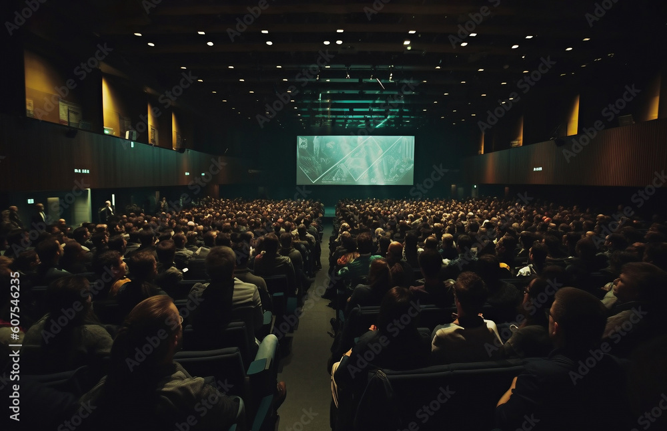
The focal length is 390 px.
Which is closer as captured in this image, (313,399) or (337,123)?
(313,399)

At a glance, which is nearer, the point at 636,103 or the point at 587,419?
the point at 587,419

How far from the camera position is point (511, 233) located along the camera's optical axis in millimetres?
5863

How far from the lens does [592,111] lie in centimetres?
1541

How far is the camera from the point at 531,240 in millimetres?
5340

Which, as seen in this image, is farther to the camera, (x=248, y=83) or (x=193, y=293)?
(x=248, y=83)

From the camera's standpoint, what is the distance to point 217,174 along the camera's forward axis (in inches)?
979

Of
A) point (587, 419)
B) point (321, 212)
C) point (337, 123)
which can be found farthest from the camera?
point (337, 123)

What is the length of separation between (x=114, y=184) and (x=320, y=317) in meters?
11.1

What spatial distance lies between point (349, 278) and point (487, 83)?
15.6 m

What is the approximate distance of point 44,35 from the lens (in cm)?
1016

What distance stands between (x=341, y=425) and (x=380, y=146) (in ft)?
82.2

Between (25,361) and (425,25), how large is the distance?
440 inches

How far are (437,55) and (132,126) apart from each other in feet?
41.4

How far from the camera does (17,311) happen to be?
2.37 m

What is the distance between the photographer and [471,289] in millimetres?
2223

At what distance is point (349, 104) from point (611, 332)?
2103cm

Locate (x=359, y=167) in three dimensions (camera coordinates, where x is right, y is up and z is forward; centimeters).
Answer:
(178, 324, 2638)

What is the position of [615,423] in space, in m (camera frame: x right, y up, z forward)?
(1.12, -0.82, 1.55)

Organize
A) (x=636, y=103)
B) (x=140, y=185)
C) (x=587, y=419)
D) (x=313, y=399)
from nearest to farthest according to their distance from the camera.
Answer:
(x=587, y=419)
(x=313, y=399)
(x=636, y=103)
(x=140, y=185)

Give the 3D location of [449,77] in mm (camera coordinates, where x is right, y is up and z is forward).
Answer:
(4778, 5700, 16156)

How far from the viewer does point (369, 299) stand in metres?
3.23

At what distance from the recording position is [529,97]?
1903 centimetres
